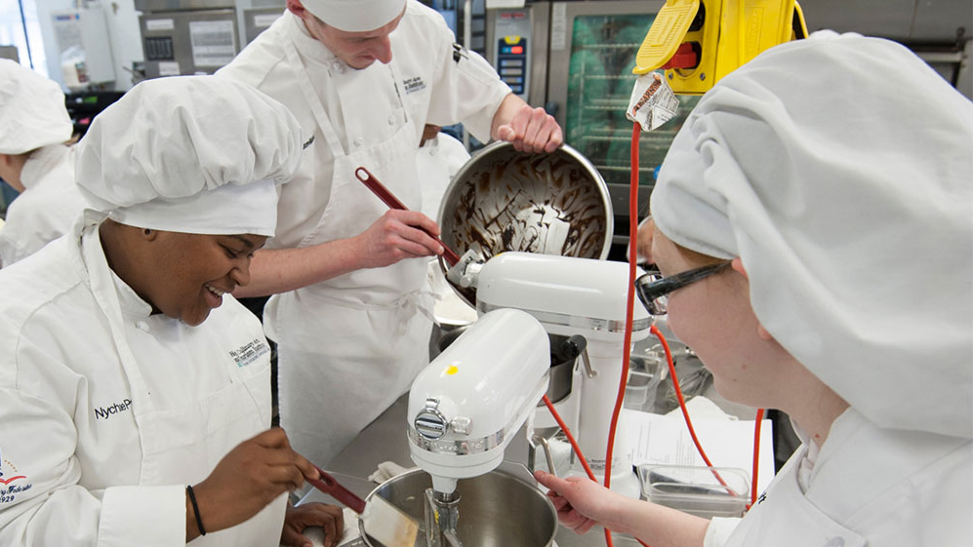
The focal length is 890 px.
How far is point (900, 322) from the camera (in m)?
0.64
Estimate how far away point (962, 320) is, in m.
0.62
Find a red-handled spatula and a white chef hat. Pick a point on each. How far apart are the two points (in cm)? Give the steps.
Red-handled spatula: pixel (374, 515), depth ≈ 99.1 cm
White chef hat: pixel (189, 157), depth ≈ 102.2 cm
Difference across the image ≈ 45.6 cm
Depth difference = 102.2 − 99.1 = 3.1 cm
Straight-line distance = √(difference across the image² + depth difference²) = √(45.6² + 3.1²) = 45.7 cm
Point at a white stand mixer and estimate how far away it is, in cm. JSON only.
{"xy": [571, 316], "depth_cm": 113.6}
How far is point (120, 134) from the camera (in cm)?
103.0
